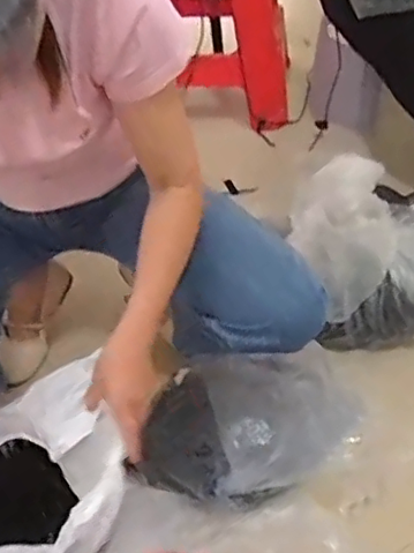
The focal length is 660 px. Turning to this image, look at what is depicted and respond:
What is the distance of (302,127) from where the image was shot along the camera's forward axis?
175.6 cm

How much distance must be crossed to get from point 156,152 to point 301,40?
131.3cm

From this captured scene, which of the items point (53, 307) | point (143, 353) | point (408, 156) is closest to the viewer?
point (143, 353)

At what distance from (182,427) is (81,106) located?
425mm

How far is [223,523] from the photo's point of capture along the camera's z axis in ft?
2.866

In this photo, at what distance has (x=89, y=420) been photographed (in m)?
0.848

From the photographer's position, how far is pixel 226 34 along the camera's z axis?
2015mm

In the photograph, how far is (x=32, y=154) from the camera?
815 mm

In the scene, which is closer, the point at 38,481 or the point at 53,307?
the point at 38,481

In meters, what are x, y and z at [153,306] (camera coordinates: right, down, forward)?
(-0.062, 0.041, 0.814)

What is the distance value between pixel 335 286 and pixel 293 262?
0.270 meters

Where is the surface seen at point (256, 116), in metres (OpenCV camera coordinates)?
(0.131, -0.390, 1.711)

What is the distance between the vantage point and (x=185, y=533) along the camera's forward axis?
2.797 ft

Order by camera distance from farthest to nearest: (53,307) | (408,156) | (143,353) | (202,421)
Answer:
(408,156) → (53,307) → (202,421) → (143,353)

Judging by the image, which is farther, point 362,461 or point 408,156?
point 408,156

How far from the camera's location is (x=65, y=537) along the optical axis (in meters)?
0.782

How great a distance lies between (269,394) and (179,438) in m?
0.140

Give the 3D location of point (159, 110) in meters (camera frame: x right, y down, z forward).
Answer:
(-0.051, -0.187, 0.808)

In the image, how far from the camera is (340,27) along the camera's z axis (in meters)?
1.595

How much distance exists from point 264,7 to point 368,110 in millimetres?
348

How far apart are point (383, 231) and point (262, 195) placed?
302 millimetres

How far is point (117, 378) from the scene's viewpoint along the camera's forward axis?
80.6 cm

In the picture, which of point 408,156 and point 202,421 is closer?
point 202,421
